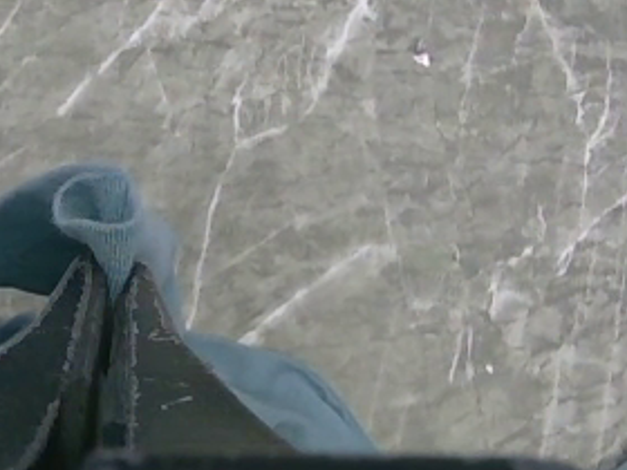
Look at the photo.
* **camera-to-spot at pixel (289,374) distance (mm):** 377
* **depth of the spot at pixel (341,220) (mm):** 417
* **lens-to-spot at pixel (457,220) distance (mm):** 446
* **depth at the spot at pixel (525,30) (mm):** 503
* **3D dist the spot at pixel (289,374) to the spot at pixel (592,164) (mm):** 219
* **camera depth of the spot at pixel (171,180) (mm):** 384
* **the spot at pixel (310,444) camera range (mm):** 366
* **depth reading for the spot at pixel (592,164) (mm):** 495
